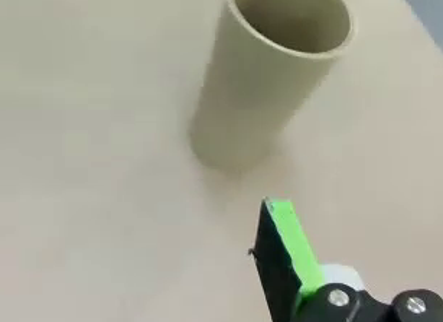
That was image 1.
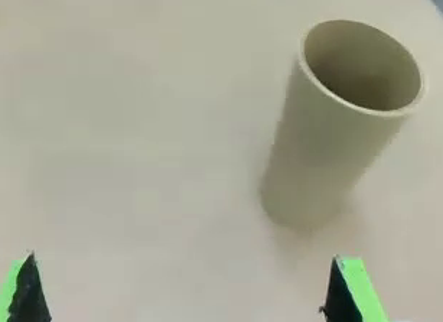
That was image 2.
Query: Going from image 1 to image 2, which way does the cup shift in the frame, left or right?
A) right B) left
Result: A)
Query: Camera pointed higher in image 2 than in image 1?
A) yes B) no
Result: A)
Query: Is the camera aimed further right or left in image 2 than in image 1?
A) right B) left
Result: B)
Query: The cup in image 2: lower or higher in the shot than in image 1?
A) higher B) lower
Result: B)
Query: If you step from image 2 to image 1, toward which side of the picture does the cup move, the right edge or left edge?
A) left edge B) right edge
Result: A)
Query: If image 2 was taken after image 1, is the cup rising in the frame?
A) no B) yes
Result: A)
